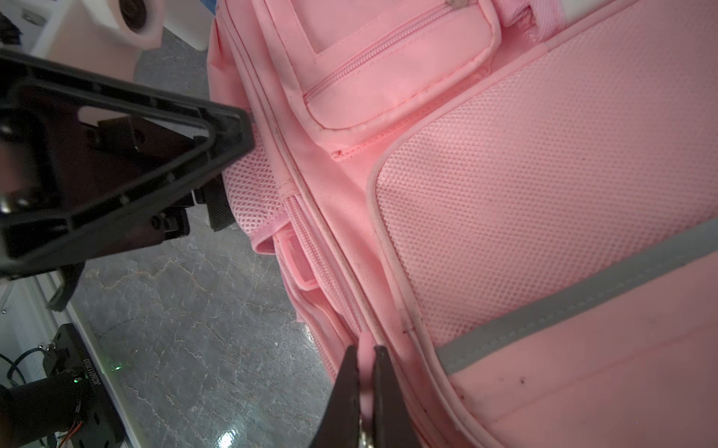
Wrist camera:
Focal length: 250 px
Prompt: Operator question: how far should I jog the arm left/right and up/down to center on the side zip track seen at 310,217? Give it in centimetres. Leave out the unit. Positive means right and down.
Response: [-2.7, -3.2]

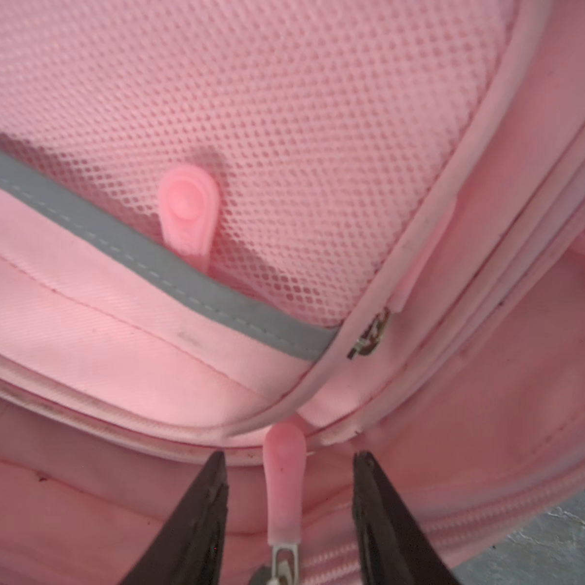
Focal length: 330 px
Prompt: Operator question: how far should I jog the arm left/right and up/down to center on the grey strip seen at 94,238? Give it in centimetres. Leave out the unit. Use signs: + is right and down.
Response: [-4.7, -6.2]

